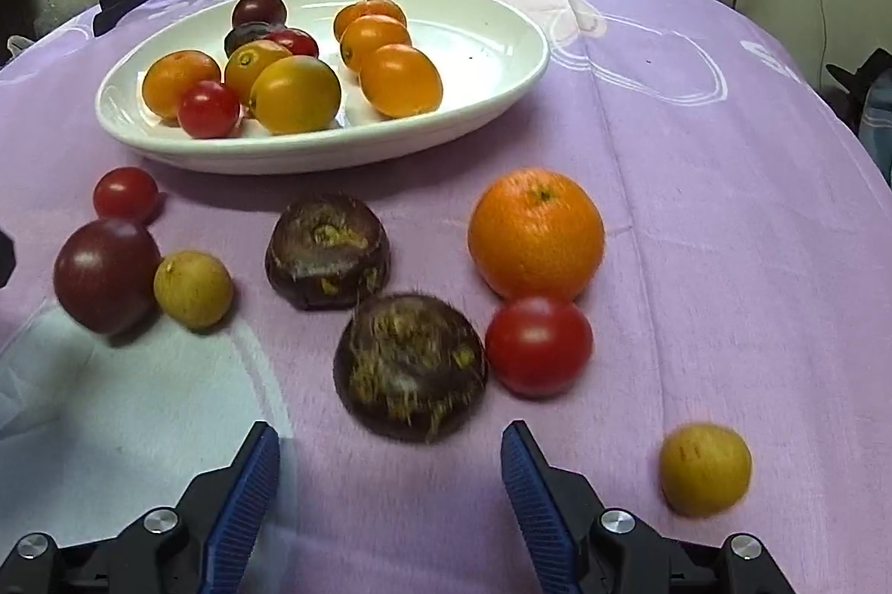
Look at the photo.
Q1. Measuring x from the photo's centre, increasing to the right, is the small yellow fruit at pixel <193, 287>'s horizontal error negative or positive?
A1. negative

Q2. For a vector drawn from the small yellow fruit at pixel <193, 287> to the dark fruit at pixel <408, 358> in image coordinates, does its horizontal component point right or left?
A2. right

